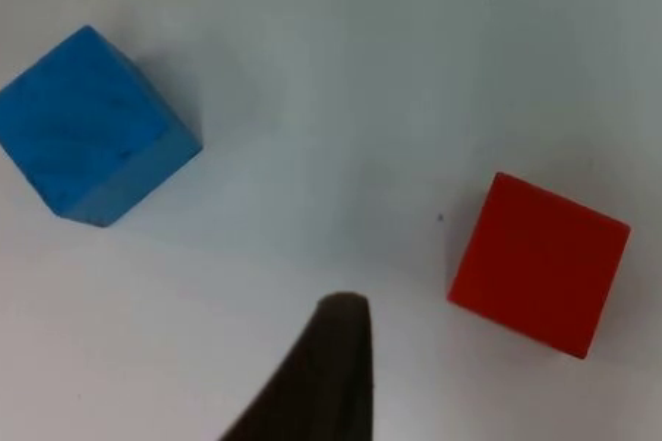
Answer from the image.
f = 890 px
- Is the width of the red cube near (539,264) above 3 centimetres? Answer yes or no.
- yes
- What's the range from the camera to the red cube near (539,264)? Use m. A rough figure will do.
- 0.29 metres
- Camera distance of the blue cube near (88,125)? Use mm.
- 310 millimetres
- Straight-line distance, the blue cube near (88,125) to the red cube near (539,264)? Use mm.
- 161 millimetres
